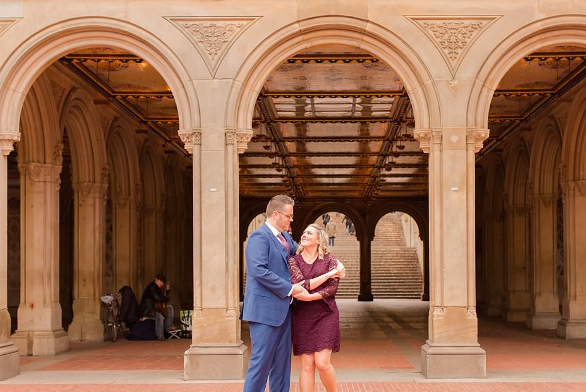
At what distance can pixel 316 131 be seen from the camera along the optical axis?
21.3 m

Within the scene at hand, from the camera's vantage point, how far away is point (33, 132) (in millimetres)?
14633

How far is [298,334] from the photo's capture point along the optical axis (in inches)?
294

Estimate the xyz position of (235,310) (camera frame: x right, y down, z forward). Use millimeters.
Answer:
(-801, 1603, 11420)

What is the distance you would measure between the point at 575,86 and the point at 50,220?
10.4 metres

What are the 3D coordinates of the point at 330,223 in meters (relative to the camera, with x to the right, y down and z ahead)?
(2.73, 2.00, 59.59)

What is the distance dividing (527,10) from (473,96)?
57.3 inches

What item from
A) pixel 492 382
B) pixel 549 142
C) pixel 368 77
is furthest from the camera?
pixel 549 142

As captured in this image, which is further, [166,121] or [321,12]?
[166,121]

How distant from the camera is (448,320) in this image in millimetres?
11210

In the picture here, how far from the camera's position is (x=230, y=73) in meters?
11.6

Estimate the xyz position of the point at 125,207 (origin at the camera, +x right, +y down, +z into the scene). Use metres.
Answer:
(-4.11, 0.27, 20.26)

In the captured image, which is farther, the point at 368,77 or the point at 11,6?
the point at 368,77

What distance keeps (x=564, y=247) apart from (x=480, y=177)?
8552 millimetres

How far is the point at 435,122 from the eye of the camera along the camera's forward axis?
11478mm

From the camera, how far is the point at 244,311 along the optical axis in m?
7.30

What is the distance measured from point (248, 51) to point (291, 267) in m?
5.06

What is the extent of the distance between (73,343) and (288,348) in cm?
1030

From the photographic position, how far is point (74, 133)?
1682cm

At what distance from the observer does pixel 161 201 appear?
24.1m

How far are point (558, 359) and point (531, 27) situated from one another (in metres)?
5.45

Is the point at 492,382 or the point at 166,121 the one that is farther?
the point at 166,121

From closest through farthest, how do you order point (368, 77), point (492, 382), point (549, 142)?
1. point (492, 382)
2. point (368, 77)
3. point (549, 142)
